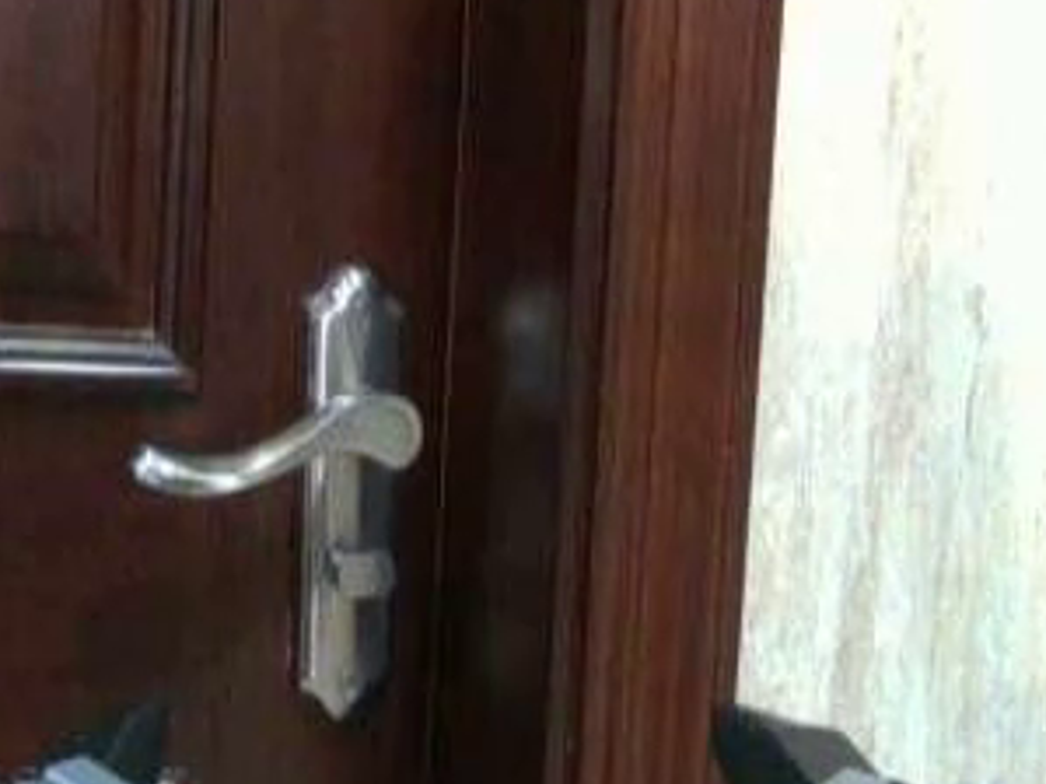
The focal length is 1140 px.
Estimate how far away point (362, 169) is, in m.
0.499
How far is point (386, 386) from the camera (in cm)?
49.9
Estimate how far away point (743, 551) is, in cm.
44.5
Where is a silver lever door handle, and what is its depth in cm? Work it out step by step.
Pixel: (365, 425)
Endpoints: (133, 471), (420, 424)
Span in the image = √((420 - 133)² + (471 - 424)²) = 291 px
Physical span ≈ 11.7 cm
Depth = focal length · physical span / span in the image = 1140 · 11.7 / 291 = 45.8 cm
